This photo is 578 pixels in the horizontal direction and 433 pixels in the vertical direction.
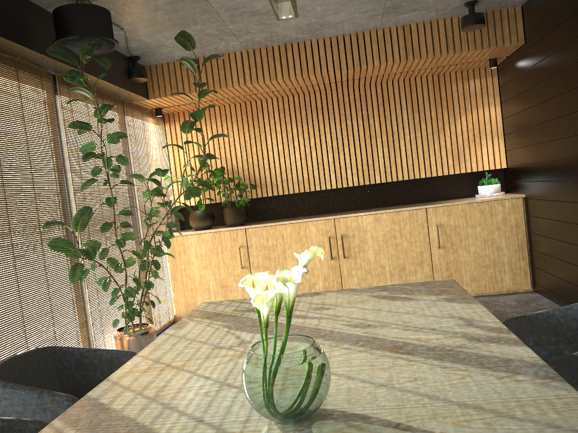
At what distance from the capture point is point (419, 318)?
2611 millimetres

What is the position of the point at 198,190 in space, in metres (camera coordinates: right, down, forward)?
(-0.93, -0.26, 5.14)

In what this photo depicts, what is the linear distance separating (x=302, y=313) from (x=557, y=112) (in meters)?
3.84

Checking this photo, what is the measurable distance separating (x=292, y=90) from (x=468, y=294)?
4.64 m

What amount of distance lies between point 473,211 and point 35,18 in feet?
17.6

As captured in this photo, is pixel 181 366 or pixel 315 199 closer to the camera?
pixel 181 366

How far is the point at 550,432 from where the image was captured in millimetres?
1360

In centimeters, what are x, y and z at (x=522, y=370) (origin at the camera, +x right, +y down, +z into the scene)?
(83, 55, 179)

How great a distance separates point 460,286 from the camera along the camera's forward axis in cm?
323

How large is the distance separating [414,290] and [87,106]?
13.1ft

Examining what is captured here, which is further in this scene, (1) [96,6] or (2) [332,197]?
(2) [332,197]

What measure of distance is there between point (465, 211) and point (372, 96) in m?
2.11

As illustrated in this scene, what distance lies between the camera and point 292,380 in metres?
1.51

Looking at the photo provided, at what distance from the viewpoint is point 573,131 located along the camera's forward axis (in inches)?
193

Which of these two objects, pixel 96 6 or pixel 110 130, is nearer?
pixel 96 6

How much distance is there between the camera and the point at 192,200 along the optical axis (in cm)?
763

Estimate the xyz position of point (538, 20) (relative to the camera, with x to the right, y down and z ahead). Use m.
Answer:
(2.70, -2.13, 5.42)

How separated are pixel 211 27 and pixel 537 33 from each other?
11.6 ft

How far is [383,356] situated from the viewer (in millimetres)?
2112

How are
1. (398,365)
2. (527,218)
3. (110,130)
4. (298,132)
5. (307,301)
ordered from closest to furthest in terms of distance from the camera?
(398,365) < (307,301) < (110,130) < (527,218) < (298,132)

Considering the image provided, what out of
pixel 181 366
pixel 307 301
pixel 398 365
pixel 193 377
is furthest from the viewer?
pixel 307 301

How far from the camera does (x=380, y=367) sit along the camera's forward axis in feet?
6.51

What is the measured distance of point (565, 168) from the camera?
16.9 feet
